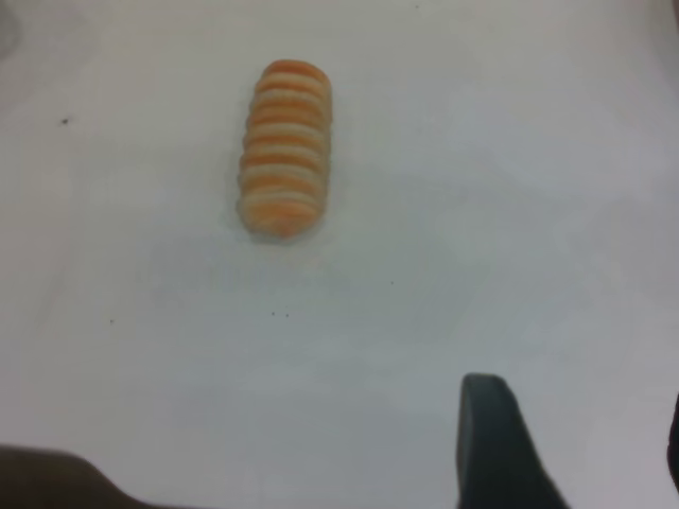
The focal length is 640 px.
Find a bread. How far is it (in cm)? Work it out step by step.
Pixel: (286, 142)
Edges: (244, 146), (328, 151)
Size in pixels = √((328 − 244)² + (151 − 146)²) = 84 px
Physical size ≈ 6.3 cm
Distance = focal length × physical size ÷ size in pixels = 640 × 6.3 ÷ 84 = 48.0 cm
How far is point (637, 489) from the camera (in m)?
0.413
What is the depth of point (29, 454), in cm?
40.2
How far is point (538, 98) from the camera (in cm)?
55.1
